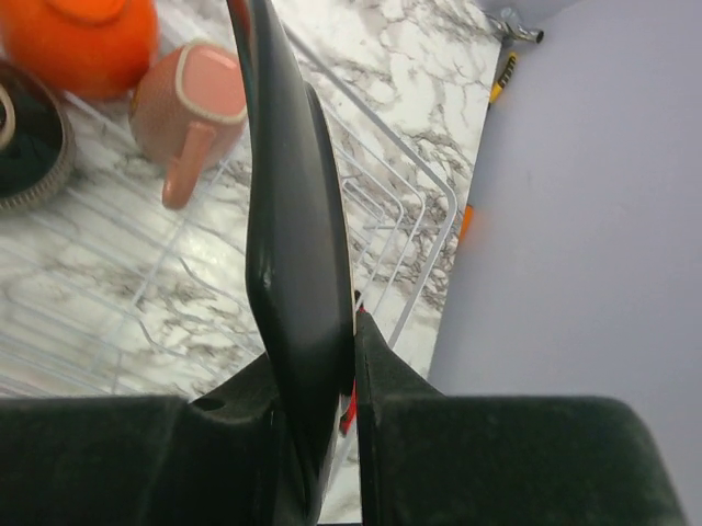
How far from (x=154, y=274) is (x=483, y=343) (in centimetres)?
38.4

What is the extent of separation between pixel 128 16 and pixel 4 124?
11.1cm

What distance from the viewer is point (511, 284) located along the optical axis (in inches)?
20.98

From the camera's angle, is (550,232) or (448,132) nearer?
(550,232)

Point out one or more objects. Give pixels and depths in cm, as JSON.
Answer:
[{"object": "mug", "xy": [192, 103], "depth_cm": 26.6}]

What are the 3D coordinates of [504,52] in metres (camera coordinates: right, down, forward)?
(0.229, -0.326, 0.652)

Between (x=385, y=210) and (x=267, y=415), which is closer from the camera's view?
(x=267, y=415)

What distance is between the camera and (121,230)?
1.181ft

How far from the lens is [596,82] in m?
0.526

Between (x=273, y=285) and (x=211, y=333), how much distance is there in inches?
13.90

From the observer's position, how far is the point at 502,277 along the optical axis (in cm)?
54.6

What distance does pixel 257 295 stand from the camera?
75 millimetres

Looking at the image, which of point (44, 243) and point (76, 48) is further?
point (44, 243)

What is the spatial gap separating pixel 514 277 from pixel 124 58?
458 millimetres

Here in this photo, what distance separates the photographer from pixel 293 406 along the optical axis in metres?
0.080

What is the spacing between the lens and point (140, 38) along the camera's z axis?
0.307m

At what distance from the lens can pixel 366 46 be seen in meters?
0.504

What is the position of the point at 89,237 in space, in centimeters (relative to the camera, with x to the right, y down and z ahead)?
(-21.5, -2.3, 34.7)
